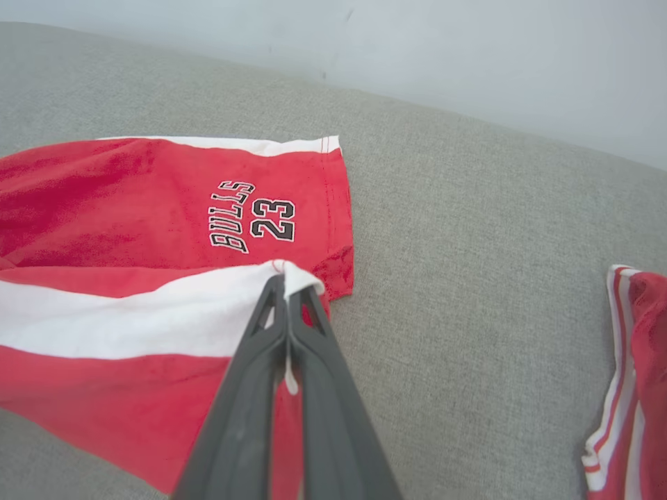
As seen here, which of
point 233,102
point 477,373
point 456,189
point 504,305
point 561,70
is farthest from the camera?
point 561,70

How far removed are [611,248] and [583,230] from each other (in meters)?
0.023

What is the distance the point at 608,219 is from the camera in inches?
11.55

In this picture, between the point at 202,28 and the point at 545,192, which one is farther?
the point at 202,28

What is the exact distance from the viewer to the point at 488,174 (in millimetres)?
307

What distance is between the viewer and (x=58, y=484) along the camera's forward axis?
16.8 cm

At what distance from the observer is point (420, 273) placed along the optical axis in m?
0.244

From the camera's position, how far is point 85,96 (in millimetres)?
325

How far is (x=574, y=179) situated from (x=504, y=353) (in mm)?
191

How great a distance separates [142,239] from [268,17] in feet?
1.383

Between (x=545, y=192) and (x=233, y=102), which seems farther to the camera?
(x=233, y=102)

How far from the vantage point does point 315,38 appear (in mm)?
504

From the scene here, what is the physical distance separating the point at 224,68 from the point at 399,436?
1.289 ft

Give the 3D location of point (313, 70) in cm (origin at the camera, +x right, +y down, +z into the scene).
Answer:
(-3.3, -27.6, 54.0)

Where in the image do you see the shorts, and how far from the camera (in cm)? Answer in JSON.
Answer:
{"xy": [87, 201], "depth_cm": 24.9}

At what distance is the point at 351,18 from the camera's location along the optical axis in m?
0.470

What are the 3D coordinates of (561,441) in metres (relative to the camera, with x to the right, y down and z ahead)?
(0.134, 0.112, 0.197)

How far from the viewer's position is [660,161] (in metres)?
0.487
